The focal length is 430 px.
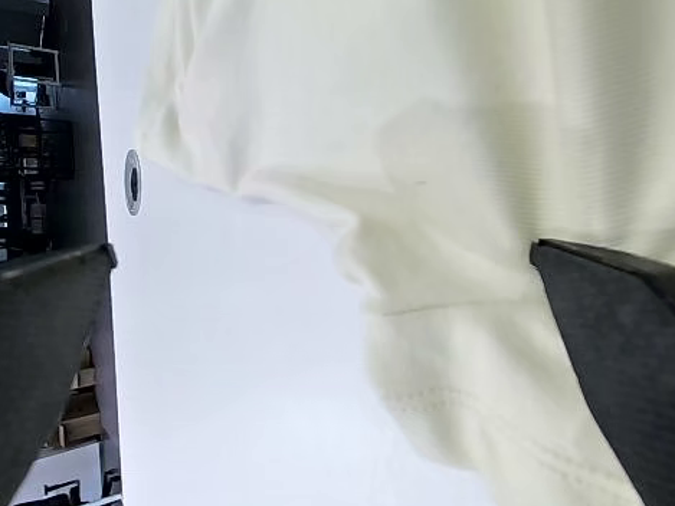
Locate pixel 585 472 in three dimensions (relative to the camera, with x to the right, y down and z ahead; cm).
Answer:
(5.5, 4.8, 9.5)

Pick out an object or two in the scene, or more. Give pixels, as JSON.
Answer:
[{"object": "cloth", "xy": [472, 99]}]

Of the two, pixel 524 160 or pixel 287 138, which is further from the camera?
pixel 287 138

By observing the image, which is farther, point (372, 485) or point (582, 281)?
point (372, 485)

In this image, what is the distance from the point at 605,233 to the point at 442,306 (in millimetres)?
43

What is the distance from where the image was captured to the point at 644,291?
5.9cm

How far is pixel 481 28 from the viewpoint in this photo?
0.309 ft

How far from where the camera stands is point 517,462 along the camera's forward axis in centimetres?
10.7

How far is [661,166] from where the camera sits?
0.082m

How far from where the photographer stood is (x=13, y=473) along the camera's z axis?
0.068 metres

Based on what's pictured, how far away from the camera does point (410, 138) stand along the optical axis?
0.399 ft

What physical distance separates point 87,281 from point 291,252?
10.2 centimetres

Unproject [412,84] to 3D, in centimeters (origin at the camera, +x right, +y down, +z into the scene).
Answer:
(2.0, -4.6, 11.7)

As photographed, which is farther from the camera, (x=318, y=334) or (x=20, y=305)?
(x=318, y=334)

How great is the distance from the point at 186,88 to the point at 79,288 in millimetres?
212

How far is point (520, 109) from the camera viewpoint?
86 mm

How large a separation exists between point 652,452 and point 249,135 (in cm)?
18.6

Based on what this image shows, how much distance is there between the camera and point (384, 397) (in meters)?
0.120
